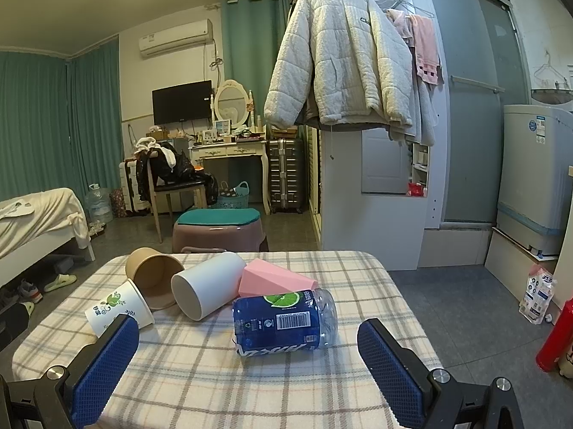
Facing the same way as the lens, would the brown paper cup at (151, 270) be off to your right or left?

left

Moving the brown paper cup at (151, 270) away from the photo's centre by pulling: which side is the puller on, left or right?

left

